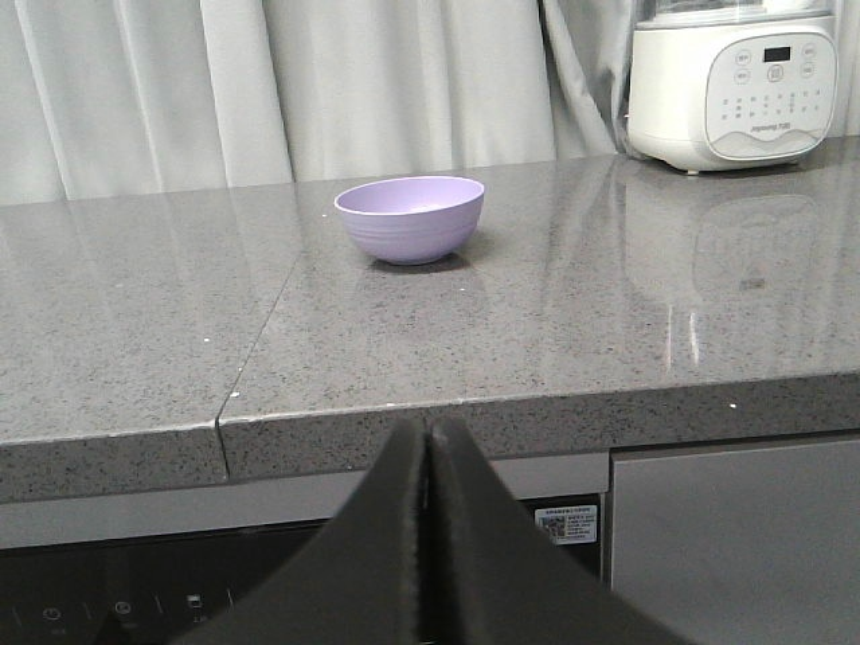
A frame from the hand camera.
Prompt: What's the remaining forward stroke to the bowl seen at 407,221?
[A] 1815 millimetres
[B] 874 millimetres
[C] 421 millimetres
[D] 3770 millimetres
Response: C

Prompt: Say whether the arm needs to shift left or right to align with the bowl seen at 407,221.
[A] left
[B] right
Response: A

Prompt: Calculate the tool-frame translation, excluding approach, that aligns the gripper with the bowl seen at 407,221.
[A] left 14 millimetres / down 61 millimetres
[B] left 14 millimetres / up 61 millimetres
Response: A

